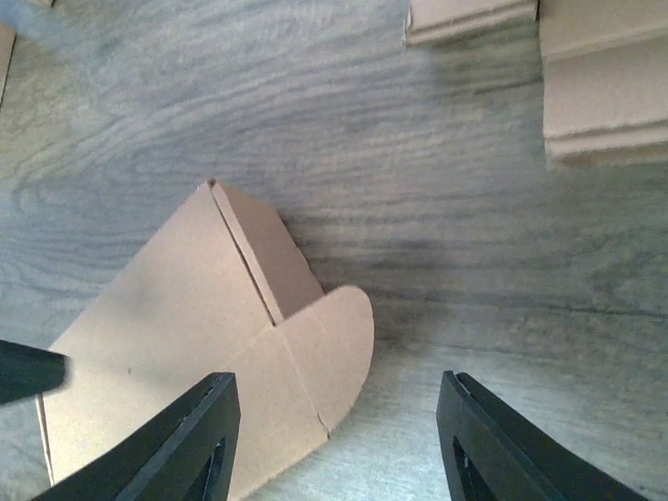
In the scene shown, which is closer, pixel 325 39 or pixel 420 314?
pixel 420 314

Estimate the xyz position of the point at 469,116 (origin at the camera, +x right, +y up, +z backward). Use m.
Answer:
(0.067, 0.066, -0.199)

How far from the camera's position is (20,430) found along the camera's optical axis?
1.139ft

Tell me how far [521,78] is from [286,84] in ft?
0.469

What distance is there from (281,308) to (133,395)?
0.328 feet

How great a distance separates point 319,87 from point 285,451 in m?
0.202

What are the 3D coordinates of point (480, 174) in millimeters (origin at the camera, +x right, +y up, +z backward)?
(70, 36, -191)

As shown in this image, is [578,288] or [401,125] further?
[401,125]

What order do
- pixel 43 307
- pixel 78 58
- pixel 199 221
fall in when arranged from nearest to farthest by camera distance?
pixel 199 221, pixel 43 307, pixel 78 58

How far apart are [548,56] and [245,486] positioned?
0.724 feet

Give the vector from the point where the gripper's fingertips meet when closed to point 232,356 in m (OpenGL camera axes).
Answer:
(-0.045, -0.012, -0.082)

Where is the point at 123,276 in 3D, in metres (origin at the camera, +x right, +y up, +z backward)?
(-0.118, -0.014, -0.229)

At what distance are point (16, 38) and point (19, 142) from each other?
167 millimetres

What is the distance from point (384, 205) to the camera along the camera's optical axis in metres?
0.213

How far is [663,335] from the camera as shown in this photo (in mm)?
147

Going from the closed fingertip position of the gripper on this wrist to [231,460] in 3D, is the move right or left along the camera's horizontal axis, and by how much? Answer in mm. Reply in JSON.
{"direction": "left", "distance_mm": 25}

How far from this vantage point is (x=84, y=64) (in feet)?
1.349

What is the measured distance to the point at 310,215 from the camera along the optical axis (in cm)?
23.6

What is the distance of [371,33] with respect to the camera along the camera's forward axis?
0.238m

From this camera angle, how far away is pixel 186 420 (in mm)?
71

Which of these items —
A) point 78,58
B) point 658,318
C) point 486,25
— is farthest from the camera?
point 78,58

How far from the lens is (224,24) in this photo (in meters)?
0.309

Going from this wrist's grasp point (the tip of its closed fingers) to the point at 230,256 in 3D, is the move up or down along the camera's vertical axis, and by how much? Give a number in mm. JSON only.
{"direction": "up", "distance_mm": 32}

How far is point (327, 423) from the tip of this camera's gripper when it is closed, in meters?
0.055

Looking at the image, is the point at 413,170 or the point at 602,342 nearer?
the point at 602,342

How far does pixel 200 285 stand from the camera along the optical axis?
0.196m

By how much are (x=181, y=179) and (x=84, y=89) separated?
0.658 feet
